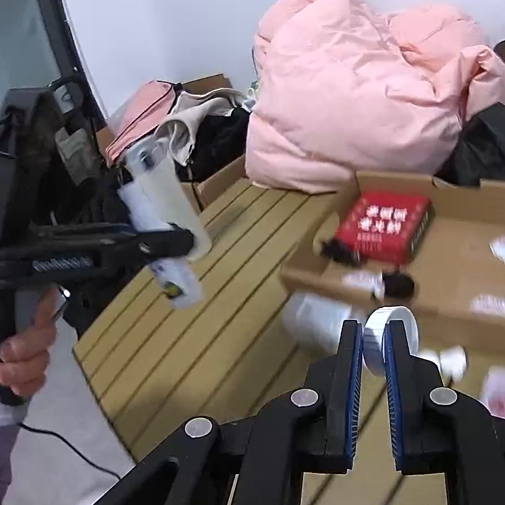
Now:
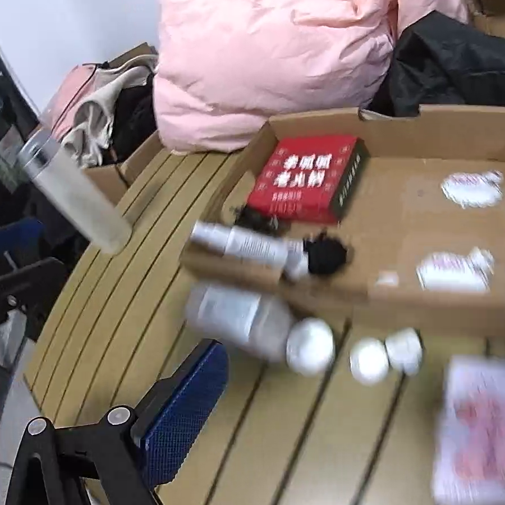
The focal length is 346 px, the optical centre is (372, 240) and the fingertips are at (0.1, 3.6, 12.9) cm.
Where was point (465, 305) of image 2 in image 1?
[501, 325]
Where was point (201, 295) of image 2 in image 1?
[300, 301]
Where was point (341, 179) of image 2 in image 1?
[414, 230]
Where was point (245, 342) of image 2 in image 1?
[335, 339]
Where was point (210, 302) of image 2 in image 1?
[308, 306]
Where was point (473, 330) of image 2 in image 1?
out of view
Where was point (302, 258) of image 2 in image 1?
[381, 285]
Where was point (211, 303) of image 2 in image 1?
[309, 307]
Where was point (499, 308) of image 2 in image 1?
out of view
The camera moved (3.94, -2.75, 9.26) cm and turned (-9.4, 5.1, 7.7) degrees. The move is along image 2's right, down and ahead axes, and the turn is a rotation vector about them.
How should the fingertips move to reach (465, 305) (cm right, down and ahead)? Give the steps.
Same point in image 1: (501, 325)
Lens distortion: too large to triangulate
Depth ~ 20.8 cm
Right of the camera ~ 5.8 cm
Down from the camera ~ 4.1 cm
From the fingertips = (right, down, depth) - fingertips = (5.8, 4.1, 20.8) - (0.1, 3.6, 12.9) = (5.7, 0.5, 7.9) cm
Between the fingers? no
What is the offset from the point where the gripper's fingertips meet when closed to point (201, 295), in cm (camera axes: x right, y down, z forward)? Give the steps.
Same point in image 1: (300, 301)
Lens distortion: too large to triangulate
Depth ~ 25.6 cm
Right of the camera ~ -14.0 cm
Down from the camera ~ 4.6 cm
From the fingertips = (right, down, depth) - fingertips = (-14.0, 4.6, 25.6) - (0.1, 3.6, 12.9) = (-14.1, 1.0, 12.7) cm
Between the fingers? no
